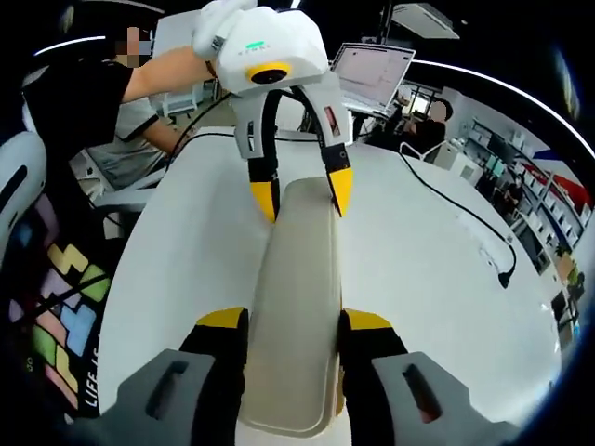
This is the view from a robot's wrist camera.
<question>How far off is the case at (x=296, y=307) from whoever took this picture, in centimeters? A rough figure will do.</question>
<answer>11 centimeters or so.</answer>
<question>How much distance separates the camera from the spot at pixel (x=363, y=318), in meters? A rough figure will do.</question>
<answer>I'd estimate 0.09 meters.</answer>
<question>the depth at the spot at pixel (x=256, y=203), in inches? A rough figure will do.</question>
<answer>About 9 inches from the camera.</answer>
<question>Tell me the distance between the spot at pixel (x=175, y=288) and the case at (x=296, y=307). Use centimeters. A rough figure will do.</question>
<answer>They're about 11 centimeters apart.</answer>
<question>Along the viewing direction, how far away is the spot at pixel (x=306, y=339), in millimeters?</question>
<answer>Approximately 93 millimeters.</answer>
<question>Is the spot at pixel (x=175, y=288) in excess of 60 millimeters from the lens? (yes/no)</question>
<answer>Yes.</answer>
